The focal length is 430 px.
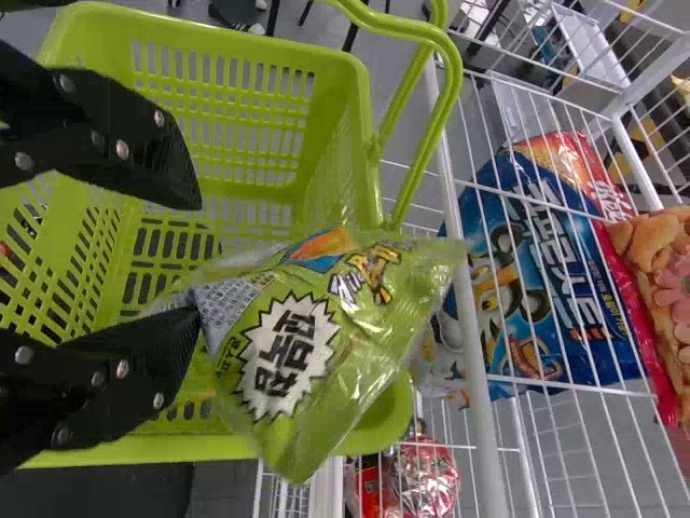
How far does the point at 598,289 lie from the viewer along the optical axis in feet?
1.287

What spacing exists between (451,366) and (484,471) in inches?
9.61

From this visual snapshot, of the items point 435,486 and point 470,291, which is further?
point 435,486

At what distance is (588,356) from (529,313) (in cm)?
6.1

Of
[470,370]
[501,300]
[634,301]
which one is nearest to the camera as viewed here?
[470,370]

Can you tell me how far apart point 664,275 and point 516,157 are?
0.664 feet

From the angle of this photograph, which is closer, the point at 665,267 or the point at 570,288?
the point at 665,267

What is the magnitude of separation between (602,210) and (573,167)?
57 millimetres

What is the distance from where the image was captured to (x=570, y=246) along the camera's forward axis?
409 mm

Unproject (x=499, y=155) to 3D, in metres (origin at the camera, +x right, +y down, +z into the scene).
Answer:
(0.170, -0.114, 0.480)

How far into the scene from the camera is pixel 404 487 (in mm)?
532

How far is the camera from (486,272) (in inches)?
18.54

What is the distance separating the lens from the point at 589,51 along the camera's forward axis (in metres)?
1.831

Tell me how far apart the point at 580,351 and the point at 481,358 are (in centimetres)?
17.8

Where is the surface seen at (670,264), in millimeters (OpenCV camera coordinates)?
(233, 6, 306)

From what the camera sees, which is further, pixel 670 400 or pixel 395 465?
pixel 395 465

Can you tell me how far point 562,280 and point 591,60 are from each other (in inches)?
71.14

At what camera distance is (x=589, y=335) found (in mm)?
385

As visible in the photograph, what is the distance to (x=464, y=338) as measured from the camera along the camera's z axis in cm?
27.3

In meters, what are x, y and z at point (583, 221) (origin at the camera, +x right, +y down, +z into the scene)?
(0.226, -0.034, 0.409)

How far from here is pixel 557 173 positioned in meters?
0.444

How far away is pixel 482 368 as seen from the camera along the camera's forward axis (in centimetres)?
26.0

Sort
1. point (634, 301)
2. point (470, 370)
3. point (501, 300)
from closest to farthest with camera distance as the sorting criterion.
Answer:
point (470, 370)
point (634, 301)
point (501, 300)
